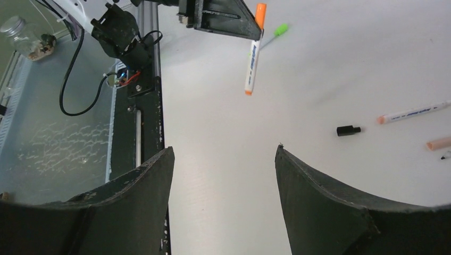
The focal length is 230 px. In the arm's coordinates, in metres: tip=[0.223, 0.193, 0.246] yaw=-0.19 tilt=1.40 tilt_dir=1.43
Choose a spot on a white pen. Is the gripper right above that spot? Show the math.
White pen: at (415, 112)
Spot straight below the gripper: (267, 210)
Error right in the image ≈ 0.239 m
Error up in the image ≈ 0.129 m
Image right, in the arm's axes = (cos(yaw), sin(yaw)) = (cos(-0.19), sin(-0.19)) = (0.982, -0.189)
Image up, in the arm's axes = (-sin(yaw), cos(yaw)) = (0.189, 0.982)
Move = error right · image right + error up · image up = 0.239 · (0.982, -0.189) + 0.129 · (0.189, 0.982) = (0.259, 0.082) m
Goal = tip + move = (0.223, 0.193) + (0.259, 0.082) = (0.482, 0.275) m
Length of the move = √(0.259² + 0.082²) = 0.272 m
Lined up (within 0.02 m)? 0.272 ≥ 0.02, so no
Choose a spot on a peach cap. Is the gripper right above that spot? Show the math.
Peach cap: at (439, 144)
Spot straight below the gripper: (267, 210)
Error right in the image ≈ 0.248 m
Error up in the image ≈ 0.075 m
Image right, in the arm's axes = (cos(yaw), sin(yaw)) = (cos(-0.19), sin(-0.19)) = (0.982, -0.189)
Image up, in the arm's axes = (-sin(yaw), cos(yaw)) = (0.189, 0.982)
Move = error right · image right + error up · image up = 0.248 · (0.982, -0.189) + 0.075 · (0.189, 0.982) = (0.258, 0.027) m
Goal = tip + move = (0.223, 0.193) + (0.258, 0.027) = (0.481, 0.220) m
Length of the move = √(0.258² + 0.027²) = 0.259 m
Lined up (within 0.02 m)? 0.259 ≥ 0.02, so no
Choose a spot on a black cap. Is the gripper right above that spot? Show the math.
Black cap: at (348, 130)
Spot straight below the gripper: (267, 210)
Error right in the image ≈ 0.138 m
Error up in the image ≈ 0.112 m
Image right, in the arm's axes = (cos(yaw), sin(yaw)) = (cos(-0.19), sin(-0.19)) = (0.982, -0.189)
Image up, in the arm's axes = (-sin(yaw), cos(yaw)) = (0.189, 0.982)
Move = error right · image right + error up · image up = 0.138 · (0.982, -0.189) + 0.112 · (0.189, 0.982) = (0.157, 0.084) m
Goal = tip + move = (0.223, 0.193) + (0.157, 0.084) = (0.380, 0.277) m
Length of the move = √(0.157² + 0.084²) = 0.178 m
Lined up (within 0.02 m)? 0.178 ≥ 0.02, so no
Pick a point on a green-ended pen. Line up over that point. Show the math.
Green-ended pen: at (277, 33)
Spot straight below the gripper: (267, 210)
Error right in the image ≈ 0.054 m
Error up in the image ≈ 0.364 m
Image right, in the arm's axes = (cos(yaw), sin(yaw)) = (cos(-0.19), sin(-0.19)) = (0.982, -0.189)
Image up, in the arm's axes = (-sin(yaw), cos(yaw)) = (0.189, 0.982)
Move = error right · image right + error up · image up = 0.054 · (0.982, -0.189) + 0.364 · (0.189, 0.982) = (0.122, 0.347) m
Goal = tip + move = (0.223, 0.193) + (0.122, 0.347) = (0.345, 0.540) m
Length of the move = √(0.122² + 0.347²) = 0.368 m
Lined up already (within 0.02 m)? 0.368 ≥ 0.02, so no
